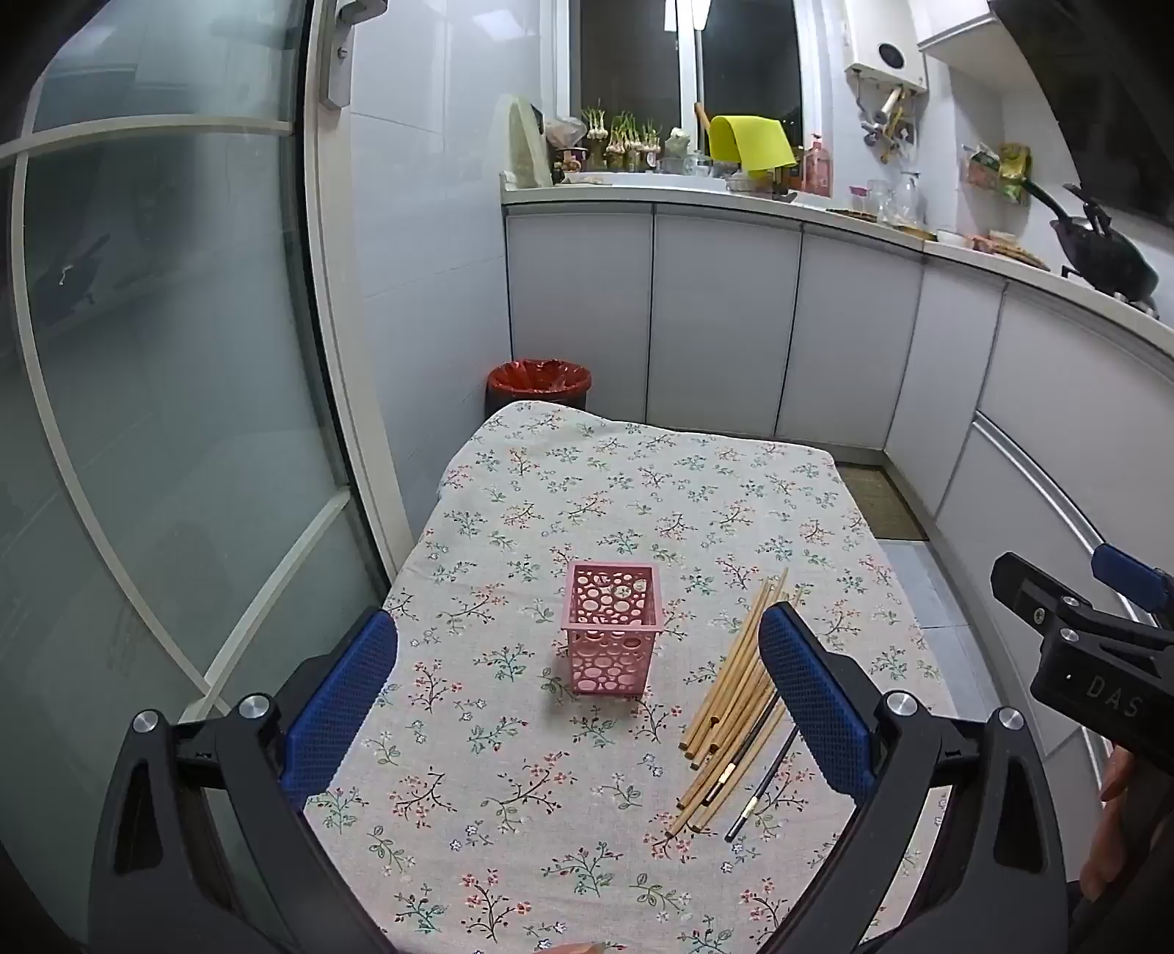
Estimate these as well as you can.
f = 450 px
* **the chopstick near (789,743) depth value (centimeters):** 31.8
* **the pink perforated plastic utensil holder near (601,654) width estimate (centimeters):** 7.4
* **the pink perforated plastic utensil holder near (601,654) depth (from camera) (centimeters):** 34.6
